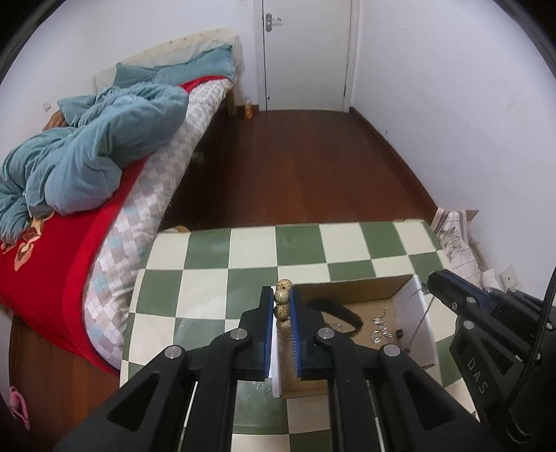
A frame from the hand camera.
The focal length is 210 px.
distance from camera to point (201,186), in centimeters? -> 115.6 centimeters
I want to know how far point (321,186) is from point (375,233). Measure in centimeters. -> 83.6 centimeters
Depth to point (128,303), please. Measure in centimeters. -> 29.9 centimeters
